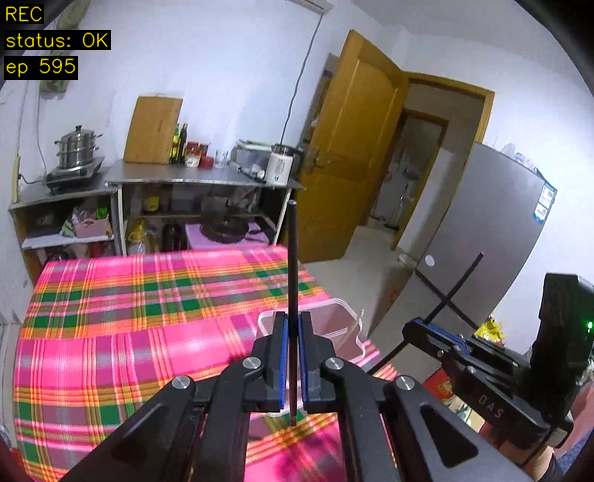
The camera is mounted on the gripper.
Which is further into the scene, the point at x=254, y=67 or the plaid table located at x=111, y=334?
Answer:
the point at x=254, y=67
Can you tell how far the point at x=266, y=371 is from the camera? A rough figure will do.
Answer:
3 inches
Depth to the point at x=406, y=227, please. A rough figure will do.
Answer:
113 inches
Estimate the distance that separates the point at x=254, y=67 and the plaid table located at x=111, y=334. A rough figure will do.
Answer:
67 inches
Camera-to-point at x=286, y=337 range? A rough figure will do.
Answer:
4 inches
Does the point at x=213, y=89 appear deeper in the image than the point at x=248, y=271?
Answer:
yep
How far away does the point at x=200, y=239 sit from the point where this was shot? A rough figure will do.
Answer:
53 inches
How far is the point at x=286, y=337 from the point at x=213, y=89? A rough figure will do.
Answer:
64 inches
